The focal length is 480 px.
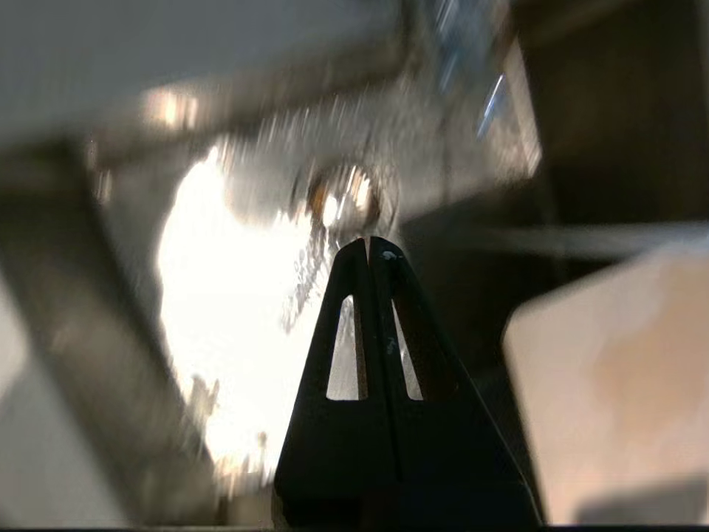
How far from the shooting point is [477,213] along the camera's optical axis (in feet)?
1.81

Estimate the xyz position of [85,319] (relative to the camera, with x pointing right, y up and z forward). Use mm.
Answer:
(-186, -37, 322)

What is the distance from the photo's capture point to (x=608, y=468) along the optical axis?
36.9 centimetres

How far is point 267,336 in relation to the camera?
495mm

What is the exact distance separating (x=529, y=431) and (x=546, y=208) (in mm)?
302

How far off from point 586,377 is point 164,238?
374 mm

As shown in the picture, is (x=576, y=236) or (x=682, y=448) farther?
(x=576, y=236)

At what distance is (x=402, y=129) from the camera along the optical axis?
50.5 cm

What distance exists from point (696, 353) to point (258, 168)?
1.300 ft

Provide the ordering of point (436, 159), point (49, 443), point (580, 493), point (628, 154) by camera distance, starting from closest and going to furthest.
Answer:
point (49, 443), point (580, 493), point (628, 154), point (436, 159)

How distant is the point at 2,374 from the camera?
237 millimetres

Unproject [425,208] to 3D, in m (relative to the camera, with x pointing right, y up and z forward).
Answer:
(0.078, 0.063, 0.532)

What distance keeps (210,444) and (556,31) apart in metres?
0.52

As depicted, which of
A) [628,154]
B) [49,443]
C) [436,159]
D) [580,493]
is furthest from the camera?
[436,159]

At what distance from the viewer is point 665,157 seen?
1.341 ft

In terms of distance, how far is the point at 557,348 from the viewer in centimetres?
33.6

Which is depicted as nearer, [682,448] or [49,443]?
[49,443]

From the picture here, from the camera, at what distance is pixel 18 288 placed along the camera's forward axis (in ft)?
0.82

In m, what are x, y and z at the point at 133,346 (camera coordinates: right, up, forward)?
(-0.185, -0.067, 0.392)

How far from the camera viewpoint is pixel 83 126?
0.767 feet

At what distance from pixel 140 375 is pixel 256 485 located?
0.20 m

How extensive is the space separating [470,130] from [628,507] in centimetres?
37.9
